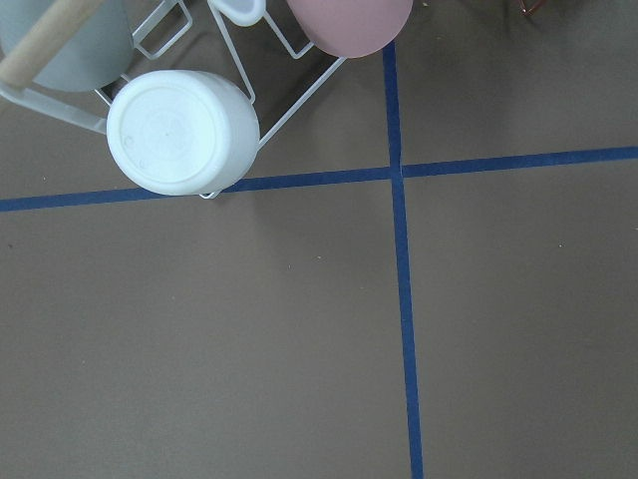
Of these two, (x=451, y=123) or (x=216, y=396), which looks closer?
(x=451, y=123)

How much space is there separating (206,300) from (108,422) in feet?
0.458

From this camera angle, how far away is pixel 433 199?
1.217 ft

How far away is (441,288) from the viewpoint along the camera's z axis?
0.377 m

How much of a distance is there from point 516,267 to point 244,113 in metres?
0.252

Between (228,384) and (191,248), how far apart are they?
0.119 metres

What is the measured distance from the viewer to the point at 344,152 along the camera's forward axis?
0.371 metres

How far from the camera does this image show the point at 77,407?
0.400 m

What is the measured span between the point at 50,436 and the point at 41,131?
10.33 inches

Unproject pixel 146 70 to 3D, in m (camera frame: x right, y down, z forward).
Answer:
(-0.139, -0.138, 0.371)

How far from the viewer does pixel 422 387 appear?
1.262ft

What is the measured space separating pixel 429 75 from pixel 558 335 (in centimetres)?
23.3

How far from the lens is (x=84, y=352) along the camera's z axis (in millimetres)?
395

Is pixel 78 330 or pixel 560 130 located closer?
pixel 560 130

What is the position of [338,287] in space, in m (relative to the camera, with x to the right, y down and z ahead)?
(0.016, 0.037, 0.381)

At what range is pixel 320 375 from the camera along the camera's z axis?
15.27 inches

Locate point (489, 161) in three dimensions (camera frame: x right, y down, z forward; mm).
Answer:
(135, -64, 367)

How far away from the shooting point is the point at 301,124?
0.370 meters

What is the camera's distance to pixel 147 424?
39.9 centimetres

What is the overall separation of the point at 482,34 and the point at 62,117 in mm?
301

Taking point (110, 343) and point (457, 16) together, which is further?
point (110, 343)
